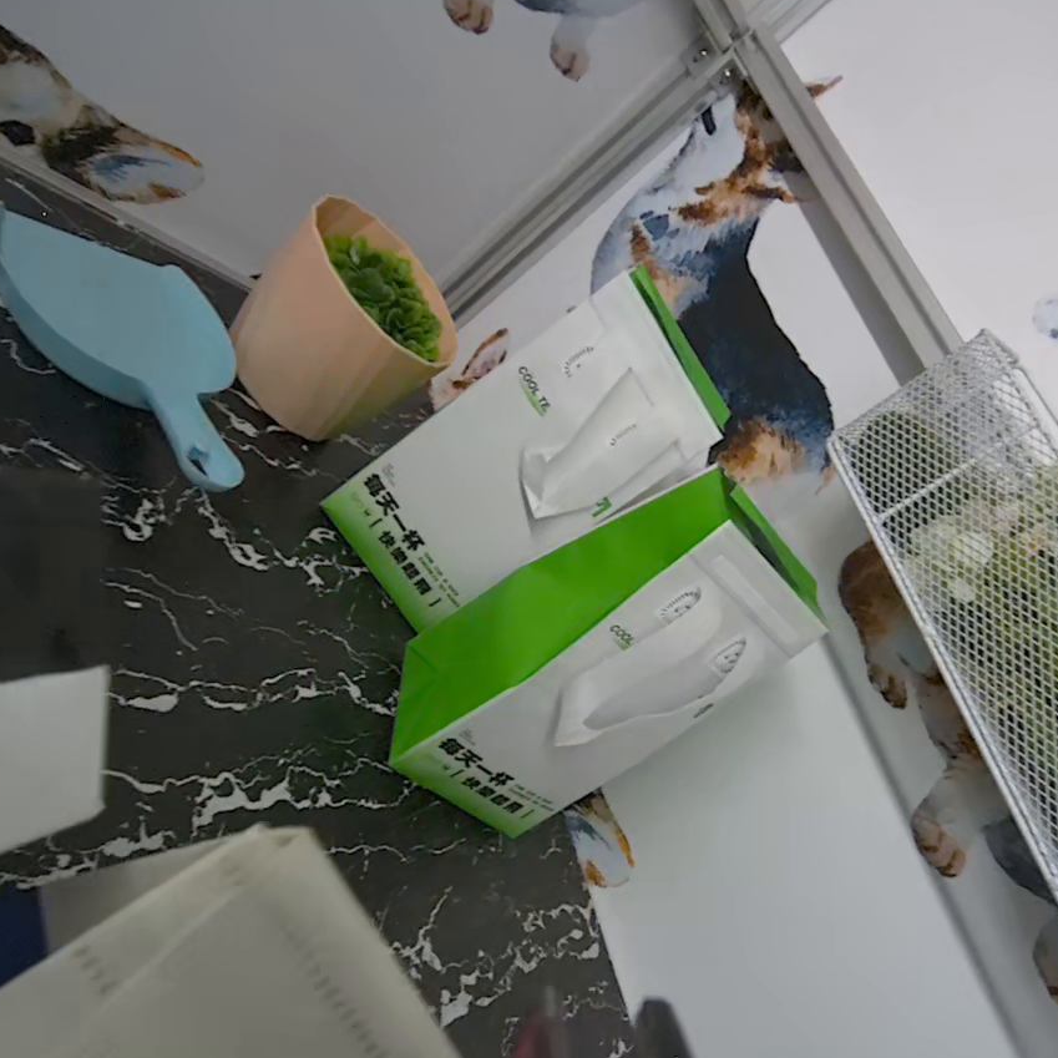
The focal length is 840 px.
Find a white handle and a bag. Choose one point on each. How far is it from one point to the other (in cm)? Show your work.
White handle: pixel (692, 663), depth ≈ 48.8 cm
Bag: pixel (583, 663), depth ≈ 47.8 cm
Gap in the image plane ≈ 6.3 cm
Depth gap = 48.8 - 47.8 = 1.0 cm
Straight-line distance = √(gap in the image plane² + depth gap²) = √(6.3² + 1.0²) = 6.4 cm
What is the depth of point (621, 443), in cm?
53.7
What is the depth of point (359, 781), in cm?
50.6
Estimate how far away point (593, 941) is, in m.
0.628
